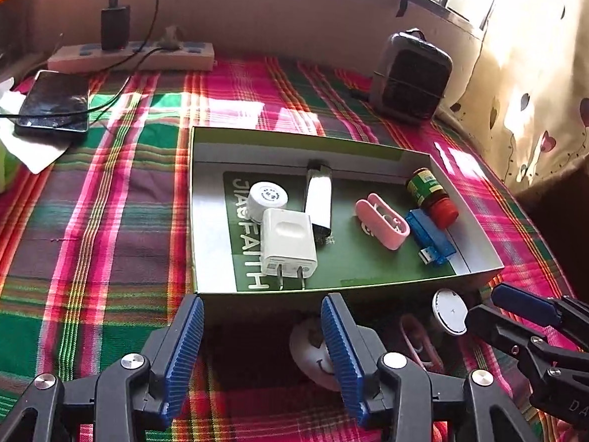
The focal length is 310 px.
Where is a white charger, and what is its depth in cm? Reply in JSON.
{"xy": [287, 233], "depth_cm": 19.1}
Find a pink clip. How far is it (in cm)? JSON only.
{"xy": [375, 215], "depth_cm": 23.0}
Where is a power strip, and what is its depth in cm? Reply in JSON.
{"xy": [73, 59], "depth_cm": 33.7}
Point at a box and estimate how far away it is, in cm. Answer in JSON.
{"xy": [229, 158], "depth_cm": 25.6}
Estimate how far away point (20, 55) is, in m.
0.389
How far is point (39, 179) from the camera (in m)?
0.209
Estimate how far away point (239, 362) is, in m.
0.153
